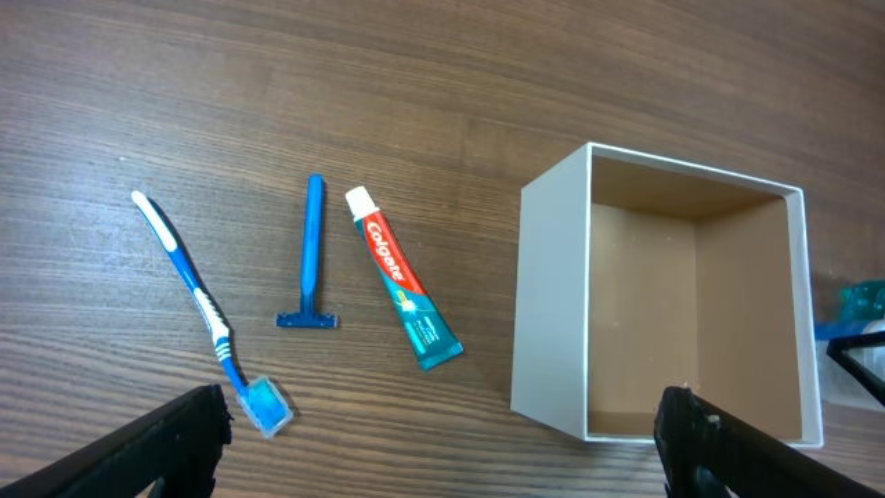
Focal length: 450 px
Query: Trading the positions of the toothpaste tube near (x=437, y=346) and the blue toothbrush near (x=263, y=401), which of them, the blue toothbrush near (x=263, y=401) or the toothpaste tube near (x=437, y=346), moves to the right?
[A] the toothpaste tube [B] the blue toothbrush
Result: B
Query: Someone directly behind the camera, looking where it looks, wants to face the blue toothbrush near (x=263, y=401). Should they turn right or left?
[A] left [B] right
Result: A
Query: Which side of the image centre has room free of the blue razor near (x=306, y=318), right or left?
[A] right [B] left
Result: A
